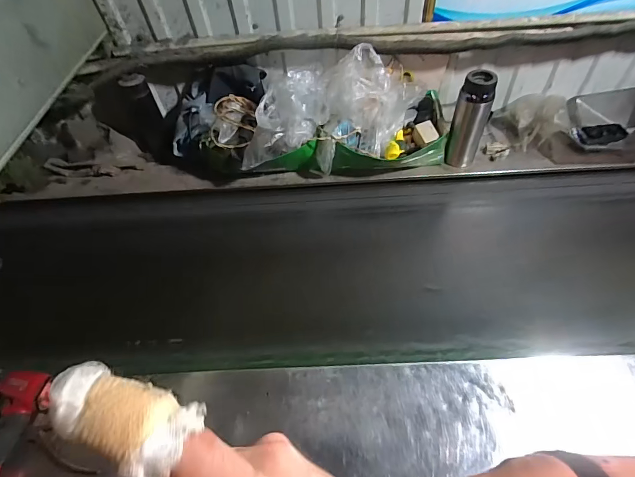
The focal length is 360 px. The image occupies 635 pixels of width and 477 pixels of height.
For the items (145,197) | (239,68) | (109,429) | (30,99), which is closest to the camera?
(109,429)

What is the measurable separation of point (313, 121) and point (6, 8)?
55.2cm

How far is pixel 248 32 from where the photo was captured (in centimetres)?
83.2

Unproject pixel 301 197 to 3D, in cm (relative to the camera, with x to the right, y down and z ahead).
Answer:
(-4.7, -12.2, 107.3)

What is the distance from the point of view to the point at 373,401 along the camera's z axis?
0.609 metres

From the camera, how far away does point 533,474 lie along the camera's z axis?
230mm

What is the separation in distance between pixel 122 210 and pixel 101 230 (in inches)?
2.85

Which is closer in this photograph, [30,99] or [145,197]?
[30,99]

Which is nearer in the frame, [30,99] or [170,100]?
[30,99]

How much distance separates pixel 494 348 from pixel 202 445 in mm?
675

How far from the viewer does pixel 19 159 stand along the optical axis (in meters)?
0.974

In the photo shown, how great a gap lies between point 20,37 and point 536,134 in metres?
1.036

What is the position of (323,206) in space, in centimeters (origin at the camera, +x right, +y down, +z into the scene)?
(1.7, -9.8, 109.9)

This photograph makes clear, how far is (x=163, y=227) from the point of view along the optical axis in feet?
3.263

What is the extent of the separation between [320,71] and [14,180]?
0.863 m

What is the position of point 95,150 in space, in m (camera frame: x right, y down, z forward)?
(-0.638, -0.254, 1.034)

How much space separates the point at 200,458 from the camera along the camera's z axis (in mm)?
136

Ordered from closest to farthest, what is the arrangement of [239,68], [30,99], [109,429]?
[109,429], [30,99], [239,68]

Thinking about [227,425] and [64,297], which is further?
[64,297]

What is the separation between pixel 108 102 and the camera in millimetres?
947

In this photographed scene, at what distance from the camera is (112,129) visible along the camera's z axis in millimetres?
1001

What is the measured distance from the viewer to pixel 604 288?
3.287 feet

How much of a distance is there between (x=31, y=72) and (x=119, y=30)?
38.7 centimetres
